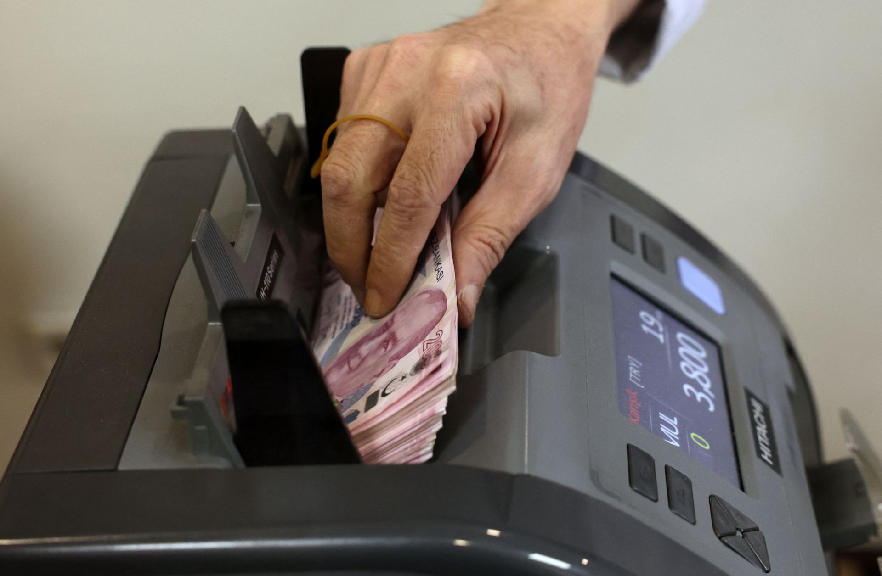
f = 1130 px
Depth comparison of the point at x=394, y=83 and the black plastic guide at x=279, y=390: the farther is the point at x=394, y=83.
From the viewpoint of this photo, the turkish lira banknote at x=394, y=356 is 44.1 cm away.
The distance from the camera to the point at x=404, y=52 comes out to 49.2 cm.
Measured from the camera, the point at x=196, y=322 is 43.6 cm away.
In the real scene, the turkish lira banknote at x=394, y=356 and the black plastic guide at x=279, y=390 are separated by 6.4 cm, point to point.
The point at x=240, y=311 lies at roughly 37.0 cm from the camera.
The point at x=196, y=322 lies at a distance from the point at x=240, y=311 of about 7.2 cm.
